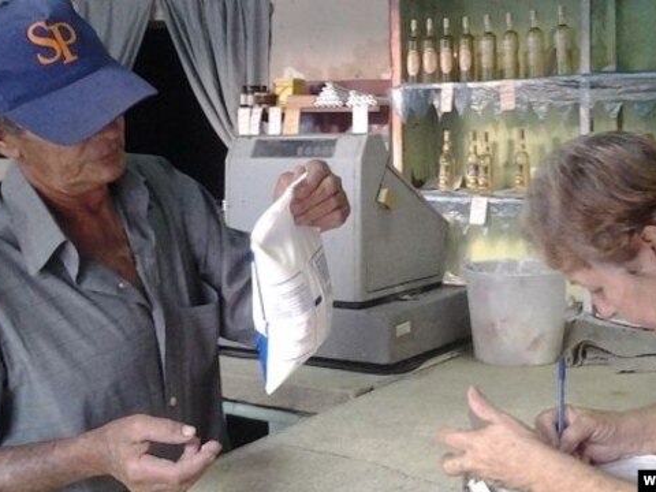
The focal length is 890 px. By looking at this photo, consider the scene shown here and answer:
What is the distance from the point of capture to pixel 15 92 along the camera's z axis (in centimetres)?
134

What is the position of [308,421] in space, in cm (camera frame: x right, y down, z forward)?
(-4, 34, 175)

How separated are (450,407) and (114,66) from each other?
3.13ft

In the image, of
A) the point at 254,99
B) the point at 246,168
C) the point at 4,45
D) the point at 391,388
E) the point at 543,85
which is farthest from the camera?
the point at 254,99

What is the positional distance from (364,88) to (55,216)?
10.7 feet

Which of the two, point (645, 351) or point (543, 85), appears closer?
point (645, 351)

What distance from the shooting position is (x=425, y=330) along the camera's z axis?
224cm

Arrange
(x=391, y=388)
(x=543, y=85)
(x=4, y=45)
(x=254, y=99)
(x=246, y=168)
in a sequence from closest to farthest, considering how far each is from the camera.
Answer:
1. (x=4, y=45)
2. (x=391, y=388)
3. (x=246, y=168)
4. (x=543, y=85)
5. (x=254, y=99)

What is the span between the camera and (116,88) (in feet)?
4.61

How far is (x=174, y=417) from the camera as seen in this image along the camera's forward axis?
1551 millimetres

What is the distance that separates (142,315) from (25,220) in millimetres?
246

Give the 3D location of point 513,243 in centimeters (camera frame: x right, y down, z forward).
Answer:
(90, -1, 435)

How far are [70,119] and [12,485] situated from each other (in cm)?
54

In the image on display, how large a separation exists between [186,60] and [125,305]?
3.87 m

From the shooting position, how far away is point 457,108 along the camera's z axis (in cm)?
429

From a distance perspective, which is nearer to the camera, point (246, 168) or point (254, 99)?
point (246, 168)

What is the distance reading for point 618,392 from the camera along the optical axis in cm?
194

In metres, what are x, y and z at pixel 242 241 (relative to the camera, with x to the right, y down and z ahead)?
(-0.17, -0.01, 1.80)

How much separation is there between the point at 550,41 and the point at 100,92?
10.2 feet

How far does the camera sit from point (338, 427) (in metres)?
1.72

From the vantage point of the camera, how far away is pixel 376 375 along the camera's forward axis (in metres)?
2.11

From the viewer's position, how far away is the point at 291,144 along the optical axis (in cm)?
233

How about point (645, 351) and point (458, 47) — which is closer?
point (645, 351)
